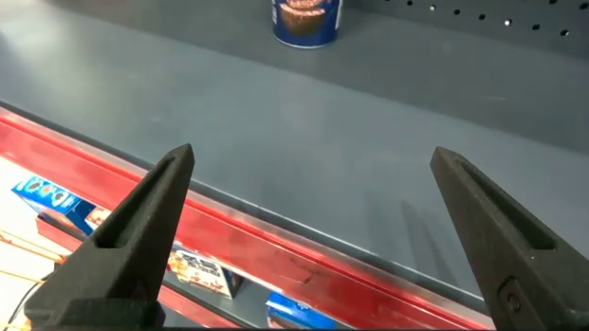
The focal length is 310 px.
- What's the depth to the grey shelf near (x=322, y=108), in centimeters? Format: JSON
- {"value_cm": 22.6}
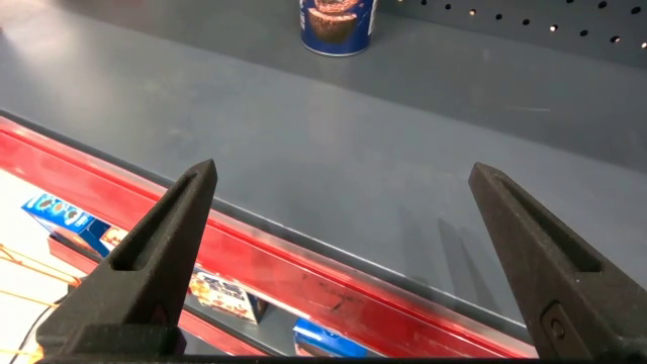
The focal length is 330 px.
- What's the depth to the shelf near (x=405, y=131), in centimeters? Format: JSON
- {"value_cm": 21.6}
